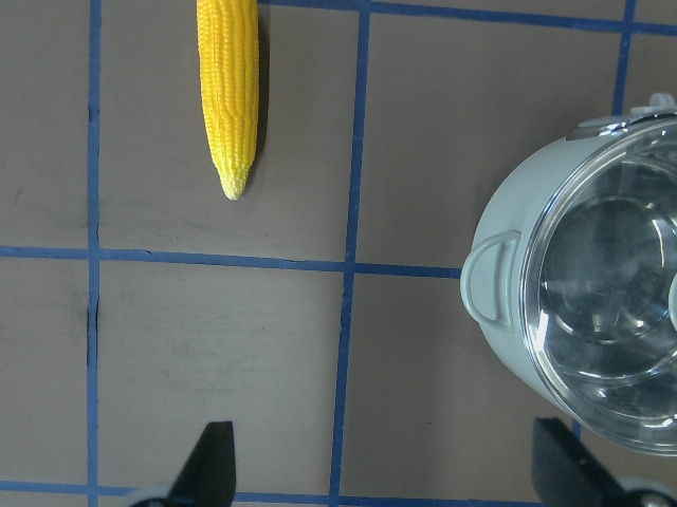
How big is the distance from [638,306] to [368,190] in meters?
0.265

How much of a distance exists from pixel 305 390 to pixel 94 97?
333 millimetres

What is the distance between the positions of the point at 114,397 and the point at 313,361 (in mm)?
195

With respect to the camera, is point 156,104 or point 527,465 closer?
point 156,104

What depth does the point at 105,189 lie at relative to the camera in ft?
1.472

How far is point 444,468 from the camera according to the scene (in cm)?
49.0

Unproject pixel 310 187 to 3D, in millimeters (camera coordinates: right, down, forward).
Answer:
(-30, -61, 455)

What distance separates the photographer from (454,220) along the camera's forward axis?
46.2cm

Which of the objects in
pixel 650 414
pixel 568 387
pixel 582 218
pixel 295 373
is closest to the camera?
pixel 568 387

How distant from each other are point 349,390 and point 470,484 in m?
0.158

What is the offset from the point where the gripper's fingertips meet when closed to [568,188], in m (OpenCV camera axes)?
(0.141, -0.102, 0.170)

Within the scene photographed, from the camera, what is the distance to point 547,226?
0.334 metres

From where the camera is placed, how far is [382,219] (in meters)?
0.460

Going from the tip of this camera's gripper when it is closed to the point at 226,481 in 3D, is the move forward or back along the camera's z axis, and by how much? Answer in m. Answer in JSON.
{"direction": "back", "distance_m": 0.023}

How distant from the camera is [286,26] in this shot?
1.438ft

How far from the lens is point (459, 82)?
1.467ft

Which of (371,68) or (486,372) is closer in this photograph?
(371,68)

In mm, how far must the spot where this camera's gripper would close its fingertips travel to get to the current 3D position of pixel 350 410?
334

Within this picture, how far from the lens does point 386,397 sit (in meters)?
0.479

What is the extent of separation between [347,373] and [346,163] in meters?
0.202

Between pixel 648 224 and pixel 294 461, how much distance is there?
0.398 m

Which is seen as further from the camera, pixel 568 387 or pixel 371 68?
pixel 371 68

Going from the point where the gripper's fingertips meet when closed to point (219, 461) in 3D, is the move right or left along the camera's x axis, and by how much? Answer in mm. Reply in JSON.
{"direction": "left", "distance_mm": 45}

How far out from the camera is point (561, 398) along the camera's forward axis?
0.348 meters

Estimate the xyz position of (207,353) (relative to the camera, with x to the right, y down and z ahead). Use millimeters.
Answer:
(-130, 97, 469)

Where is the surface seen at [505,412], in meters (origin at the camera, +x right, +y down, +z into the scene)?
(0.161, 0.159, 0.485)

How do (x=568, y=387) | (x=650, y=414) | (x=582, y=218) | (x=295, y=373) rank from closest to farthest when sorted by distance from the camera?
(x=568, y=387) → (x=650, y=414) → (x=582, y=218) → (x=295, y=373)
